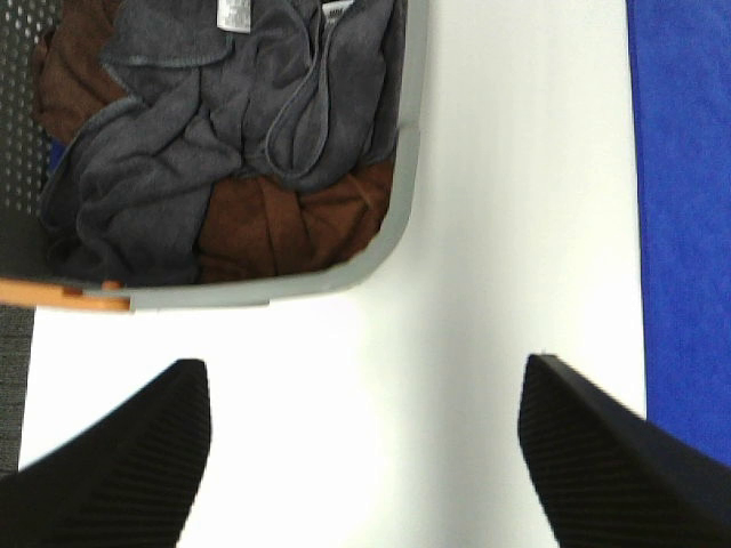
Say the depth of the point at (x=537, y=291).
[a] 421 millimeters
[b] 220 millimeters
a
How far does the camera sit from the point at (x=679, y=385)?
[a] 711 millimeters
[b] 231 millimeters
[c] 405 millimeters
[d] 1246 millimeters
c
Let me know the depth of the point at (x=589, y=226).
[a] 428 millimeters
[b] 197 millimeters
a
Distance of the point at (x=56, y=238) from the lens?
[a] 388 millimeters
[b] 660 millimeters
a
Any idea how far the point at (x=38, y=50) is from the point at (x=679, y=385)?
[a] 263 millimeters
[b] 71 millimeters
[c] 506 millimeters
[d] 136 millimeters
c
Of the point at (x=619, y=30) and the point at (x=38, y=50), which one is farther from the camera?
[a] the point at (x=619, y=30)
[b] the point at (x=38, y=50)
a
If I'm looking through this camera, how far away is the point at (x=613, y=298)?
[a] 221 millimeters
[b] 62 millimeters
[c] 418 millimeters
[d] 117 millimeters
c
